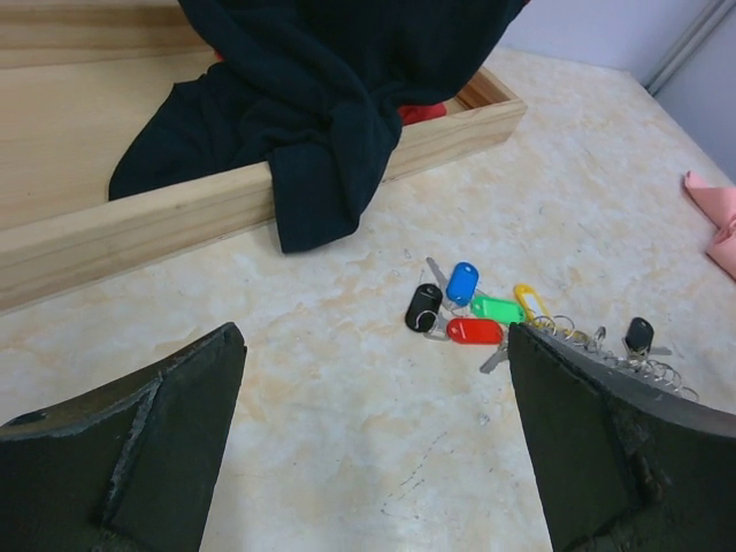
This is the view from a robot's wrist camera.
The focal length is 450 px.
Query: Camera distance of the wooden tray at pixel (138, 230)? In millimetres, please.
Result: Roughly 272 millimetres.
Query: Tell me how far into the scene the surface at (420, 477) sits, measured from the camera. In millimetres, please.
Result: Roughly 277 millimetres.
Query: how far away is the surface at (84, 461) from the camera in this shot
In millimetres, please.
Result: Roughly 68 millimetres.
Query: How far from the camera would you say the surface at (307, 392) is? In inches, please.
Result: Roughly 11.3 inches.
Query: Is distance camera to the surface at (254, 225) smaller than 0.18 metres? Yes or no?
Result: No.
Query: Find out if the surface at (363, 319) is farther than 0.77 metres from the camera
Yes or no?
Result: No.
